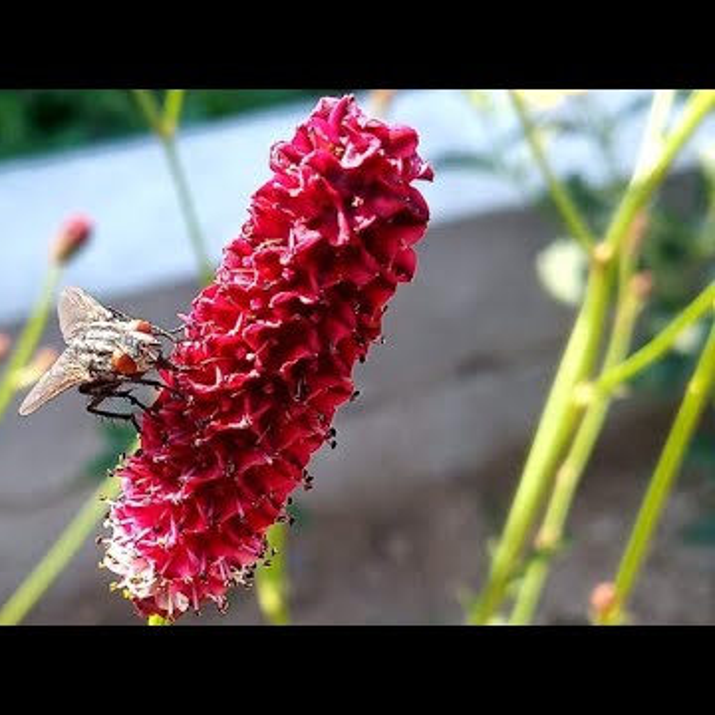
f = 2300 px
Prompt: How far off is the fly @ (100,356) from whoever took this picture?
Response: 4.9 in

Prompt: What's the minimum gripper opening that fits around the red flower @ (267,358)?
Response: 0.4 in

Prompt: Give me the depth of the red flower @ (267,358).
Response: 4.7 in

